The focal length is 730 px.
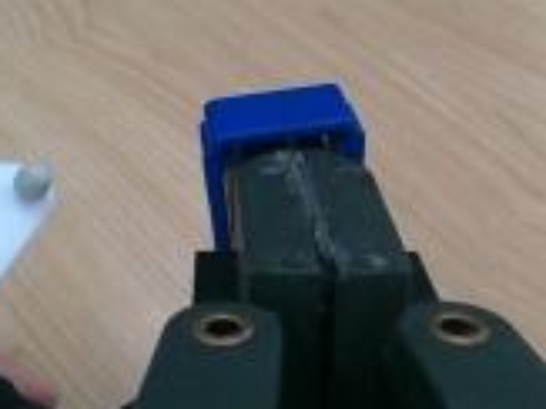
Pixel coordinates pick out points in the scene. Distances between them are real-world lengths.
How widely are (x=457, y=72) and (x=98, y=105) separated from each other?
17.2 cm

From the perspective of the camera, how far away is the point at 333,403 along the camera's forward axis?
0.078 meters

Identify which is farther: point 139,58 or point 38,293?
point 139,58

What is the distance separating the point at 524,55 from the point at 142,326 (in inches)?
9.15

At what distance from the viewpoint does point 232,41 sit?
37.5cm

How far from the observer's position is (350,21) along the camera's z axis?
0.387 metres

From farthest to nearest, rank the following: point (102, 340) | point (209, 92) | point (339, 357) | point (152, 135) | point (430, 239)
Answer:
point (209, 92)
point (152, 135)
point (430, 239)
point (102, 340)
point (339, 357)

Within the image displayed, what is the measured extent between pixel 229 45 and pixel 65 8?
0.105 meters

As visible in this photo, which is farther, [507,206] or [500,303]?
[507,206]

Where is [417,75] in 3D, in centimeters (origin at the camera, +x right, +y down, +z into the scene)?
(6.9, -6.2, 35.1)

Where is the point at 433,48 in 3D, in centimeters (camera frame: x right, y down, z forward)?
(8.0, -7.9, 36.8)

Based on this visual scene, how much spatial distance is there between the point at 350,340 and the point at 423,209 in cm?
21.7

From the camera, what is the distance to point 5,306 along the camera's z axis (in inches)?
10.06

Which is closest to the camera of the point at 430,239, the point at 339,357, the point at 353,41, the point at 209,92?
the point at 339,357

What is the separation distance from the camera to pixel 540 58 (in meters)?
0.359

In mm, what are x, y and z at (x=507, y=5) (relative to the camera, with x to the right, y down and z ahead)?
(127, -108, 396)

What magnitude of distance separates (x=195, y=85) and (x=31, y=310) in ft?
0.466

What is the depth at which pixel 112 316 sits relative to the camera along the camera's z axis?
25.2 cm

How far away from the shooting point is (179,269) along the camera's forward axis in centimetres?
26.6

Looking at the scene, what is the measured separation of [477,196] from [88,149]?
0.164 metres

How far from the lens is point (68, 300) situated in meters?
0.257

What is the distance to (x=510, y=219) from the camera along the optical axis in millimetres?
282
